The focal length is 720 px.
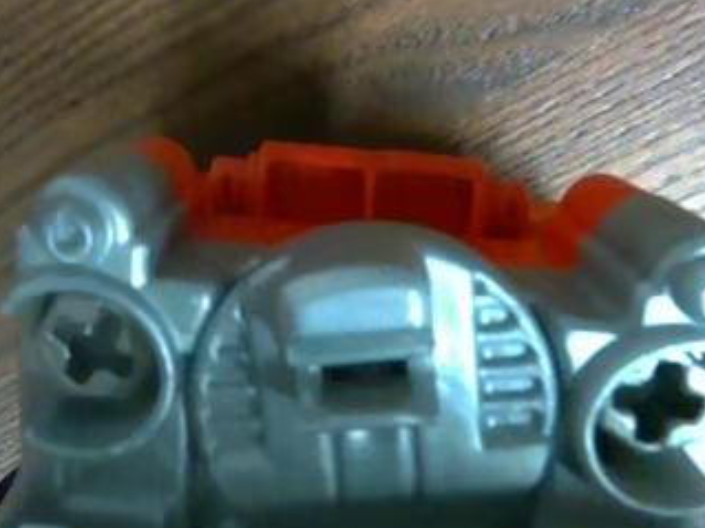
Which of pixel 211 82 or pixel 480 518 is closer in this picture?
pixel 480 518

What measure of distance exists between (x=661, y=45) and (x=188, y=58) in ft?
0.215

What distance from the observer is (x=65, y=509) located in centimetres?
5.3

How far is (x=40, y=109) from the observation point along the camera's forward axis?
0.332 ft

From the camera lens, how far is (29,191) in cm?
10.4

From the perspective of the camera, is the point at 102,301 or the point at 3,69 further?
the point at 3,69

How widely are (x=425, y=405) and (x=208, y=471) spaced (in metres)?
0.017

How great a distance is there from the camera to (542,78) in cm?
10.1

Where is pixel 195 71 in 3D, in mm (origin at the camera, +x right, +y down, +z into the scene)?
(-22, -27, 100)

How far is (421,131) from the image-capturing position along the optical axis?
0.103 metres

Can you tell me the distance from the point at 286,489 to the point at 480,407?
0.016m

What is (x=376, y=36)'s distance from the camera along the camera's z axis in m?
0.099

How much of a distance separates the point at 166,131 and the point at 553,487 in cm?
7.3

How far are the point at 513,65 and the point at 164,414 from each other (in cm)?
7.2

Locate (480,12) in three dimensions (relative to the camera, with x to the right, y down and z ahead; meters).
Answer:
(0.017, -0.035, 0.098)

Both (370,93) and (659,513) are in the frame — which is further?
(370,93)

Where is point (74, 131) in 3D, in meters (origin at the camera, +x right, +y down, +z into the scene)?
(-0.041, -0.020, 0.102)

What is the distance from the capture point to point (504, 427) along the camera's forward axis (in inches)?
2.08

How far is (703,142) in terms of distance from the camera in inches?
4.07

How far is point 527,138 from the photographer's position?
0.103 metres

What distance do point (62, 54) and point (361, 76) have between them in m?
0.043
